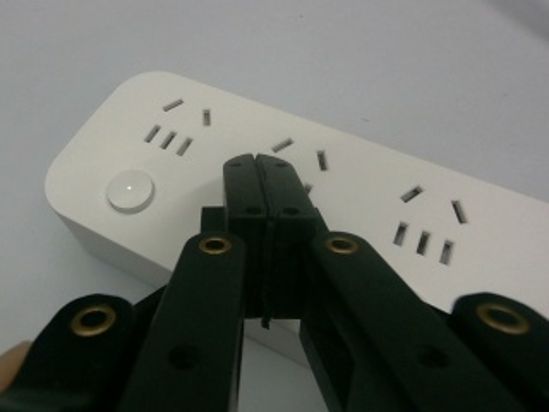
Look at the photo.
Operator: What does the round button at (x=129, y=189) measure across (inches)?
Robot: ~0.6 inches
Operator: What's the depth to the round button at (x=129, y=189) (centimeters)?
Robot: ~11.9 centimeters
